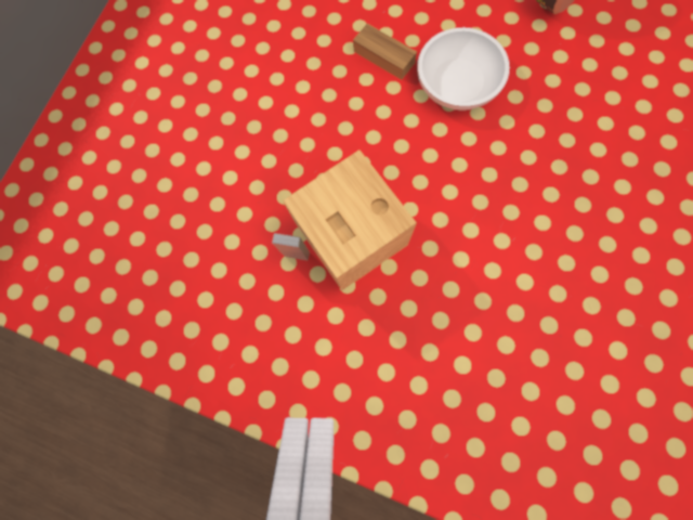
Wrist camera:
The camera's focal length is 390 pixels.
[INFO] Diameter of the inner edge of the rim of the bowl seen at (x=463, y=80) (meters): 0.090m
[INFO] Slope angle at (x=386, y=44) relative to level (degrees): 0 degrees
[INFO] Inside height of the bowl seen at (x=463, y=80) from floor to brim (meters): 0.023m
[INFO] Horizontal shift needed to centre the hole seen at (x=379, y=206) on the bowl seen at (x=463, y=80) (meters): 0.204m
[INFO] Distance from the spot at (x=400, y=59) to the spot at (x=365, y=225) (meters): 0.228m
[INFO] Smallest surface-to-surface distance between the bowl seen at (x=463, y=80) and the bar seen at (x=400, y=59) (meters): 0.008m
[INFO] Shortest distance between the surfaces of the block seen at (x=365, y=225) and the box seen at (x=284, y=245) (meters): 0.005m
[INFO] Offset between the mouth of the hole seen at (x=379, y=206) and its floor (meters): 0.007m
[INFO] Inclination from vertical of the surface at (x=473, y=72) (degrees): 89 degrees
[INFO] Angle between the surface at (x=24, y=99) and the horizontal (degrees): 90 degrees
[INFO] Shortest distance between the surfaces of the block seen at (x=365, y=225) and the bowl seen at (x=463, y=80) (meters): 0.120m
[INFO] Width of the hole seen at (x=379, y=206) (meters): 0.016m
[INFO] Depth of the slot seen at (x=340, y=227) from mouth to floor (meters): 0.010m
